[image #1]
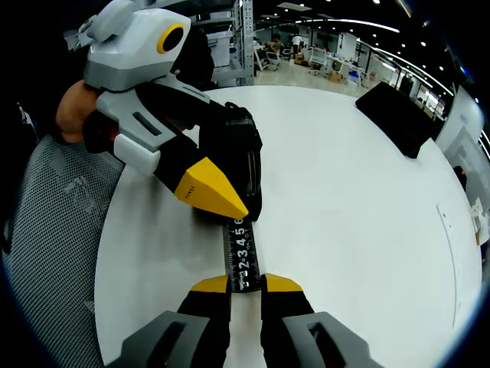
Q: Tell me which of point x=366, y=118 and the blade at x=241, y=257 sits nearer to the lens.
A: the blade at x=241, y=257
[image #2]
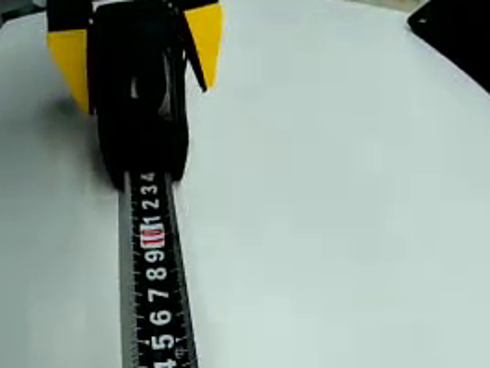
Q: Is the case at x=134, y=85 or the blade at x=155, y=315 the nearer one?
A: the blade
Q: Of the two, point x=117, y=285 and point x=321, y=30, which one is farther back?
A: point x=321, y=30
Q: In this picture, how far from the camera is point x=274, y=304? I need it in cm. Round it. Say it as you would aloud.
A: sixteen centimetres
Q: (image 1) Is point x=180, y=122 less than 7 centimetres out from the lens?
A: no
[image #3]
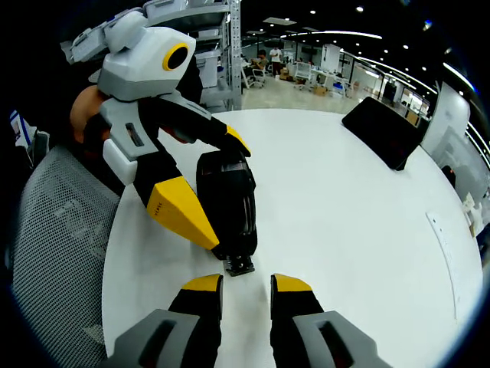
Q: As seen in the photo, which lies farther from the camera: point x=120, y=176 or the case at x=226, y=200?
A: the case at x=226, y=200
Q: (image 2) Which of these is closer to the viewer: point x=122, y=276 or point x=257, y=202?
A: point x=122, y=276
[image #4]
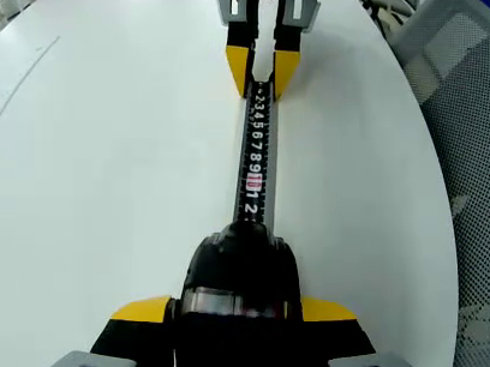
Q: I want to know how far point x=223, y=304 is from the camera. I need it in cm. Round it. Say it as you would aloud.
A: seven centimetres
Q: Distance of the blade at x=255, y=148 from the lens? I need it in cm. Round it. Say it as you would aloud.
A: twenty centimetres
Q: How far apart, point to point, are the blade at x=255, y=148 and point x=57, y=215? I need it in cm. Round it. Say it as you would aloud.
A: nineteen centimetres
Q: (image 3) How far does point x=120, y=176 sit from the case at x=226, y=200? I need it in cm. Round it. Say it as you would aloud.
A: eight centimetres
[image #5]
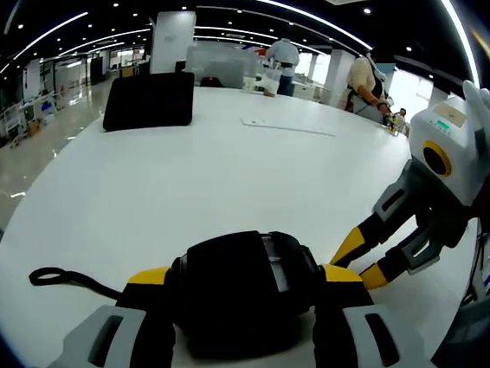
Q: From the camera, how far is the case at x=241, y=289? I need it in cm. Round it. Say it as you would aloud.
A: seven centimetres
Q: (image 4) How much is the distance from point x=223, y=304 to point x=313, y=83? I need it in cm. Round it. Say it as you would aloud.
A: twenty-four centimetres
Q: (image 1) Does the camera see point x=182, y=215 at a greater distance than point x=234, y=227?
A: yes
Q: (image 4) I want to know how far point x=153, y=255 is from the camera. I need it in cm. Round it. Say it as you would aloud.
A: eighteen centimetres
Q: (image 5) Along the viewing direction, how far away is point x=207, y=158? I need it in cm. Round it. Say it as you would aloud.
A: twenty-nine centimetres
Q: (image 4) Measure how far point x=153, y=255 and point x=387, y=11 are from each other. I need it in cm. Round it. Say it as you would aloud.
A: two hundred eight centimetres
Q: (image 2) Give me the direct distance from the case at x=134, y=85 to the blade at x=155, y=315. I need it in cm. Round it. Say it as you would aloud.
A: eleven centimetres
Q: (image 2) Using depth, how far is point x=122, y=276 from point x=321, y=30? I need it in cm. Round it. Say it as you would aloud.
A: thirty-six centimetres
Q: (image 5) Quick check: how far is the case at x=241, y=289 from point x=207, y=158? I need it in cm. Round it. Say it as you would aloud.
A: twenty-five centimetres
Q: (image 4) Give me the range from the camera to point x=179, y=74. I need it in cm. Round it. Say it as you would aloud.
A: twenty-six centimetres
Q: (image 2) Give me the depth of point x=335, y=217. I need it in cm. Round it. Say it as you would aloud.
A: twenty centimetres
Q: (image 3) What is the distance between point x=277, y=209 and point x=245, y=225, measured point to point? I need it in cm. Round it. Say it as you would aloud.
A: eight centimetres
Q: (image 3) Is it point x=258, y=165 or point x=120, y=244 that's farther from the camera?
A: point x=258, y=165
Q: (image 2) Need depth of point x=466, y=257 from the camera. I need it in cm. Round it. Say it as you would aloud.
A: nineteen centimetres
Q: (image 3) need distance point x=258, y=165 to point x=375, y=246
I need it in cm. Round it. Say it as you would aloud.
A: twenty-two centimetres
